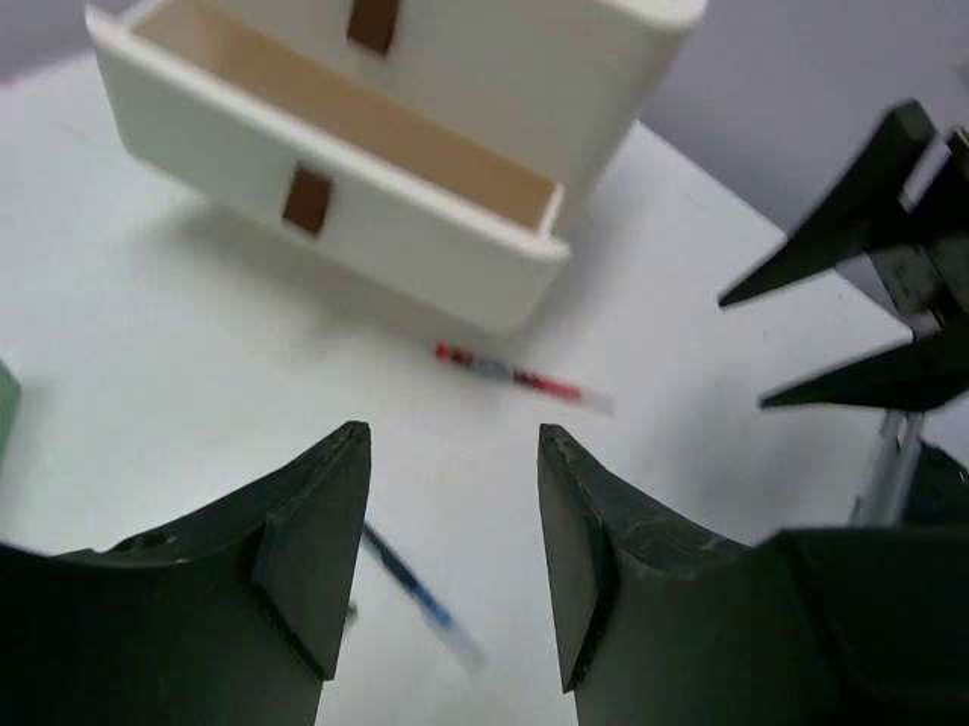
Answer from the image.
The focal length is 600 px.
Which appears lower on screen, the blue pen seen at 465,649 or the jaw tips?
the blue pen seen at 465,649

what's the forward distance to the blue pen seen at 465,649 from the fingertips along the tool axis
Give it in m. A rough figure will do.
approx. 0.01m

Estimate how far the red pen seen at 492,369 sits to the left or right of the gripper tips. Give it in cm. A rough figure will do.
2cm right

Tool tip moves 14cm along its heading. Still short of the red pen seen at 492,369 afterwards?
yes

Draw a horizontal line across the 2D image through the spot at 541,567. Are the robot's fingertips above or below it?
above

